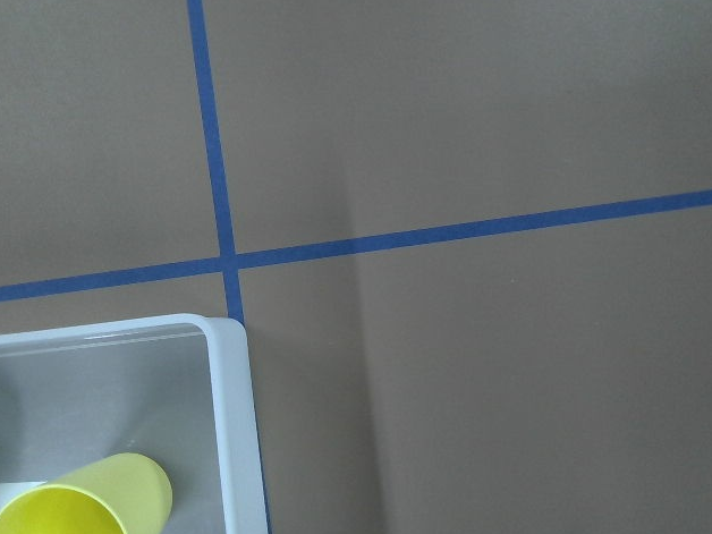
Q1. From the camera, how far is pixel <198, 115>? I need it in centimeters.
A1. 35.1 centimeters

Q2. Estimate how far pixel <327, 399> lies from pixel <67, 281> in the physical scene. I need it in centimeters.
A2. 18.9 centimeters

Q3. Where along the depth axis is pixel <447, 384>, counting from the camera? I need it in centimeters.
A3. 34.5 centimeters

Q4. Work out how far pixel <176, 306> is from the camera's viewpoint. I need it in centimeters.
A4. 34.8 centimeters

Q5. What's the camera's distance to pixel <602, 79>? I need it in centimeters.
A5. 34.9 centimeters

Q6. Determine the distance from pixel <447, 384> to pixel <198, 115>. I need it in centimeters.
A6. 24.2 centimeters

